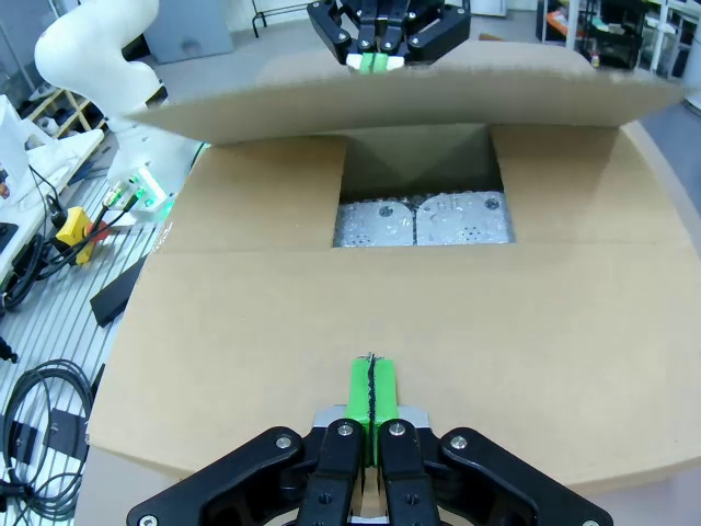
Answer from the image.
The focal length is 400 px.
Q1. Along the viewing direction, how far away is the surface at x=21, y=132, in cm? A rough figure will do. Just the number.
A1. 64

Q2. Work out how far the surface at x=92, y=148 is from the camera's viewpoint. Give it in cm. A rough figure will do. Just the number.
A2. 80

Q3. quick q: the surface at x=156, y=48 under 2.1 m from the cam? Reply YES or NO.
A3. NO

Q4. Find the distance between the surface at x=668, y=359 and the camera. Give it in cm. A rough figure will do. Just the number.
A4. 14

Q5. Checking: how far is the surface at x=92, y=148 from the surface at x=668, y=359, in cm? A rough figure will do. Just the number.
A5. 109

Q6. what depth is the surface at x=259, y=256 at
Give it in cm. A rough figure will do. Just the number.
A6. 22

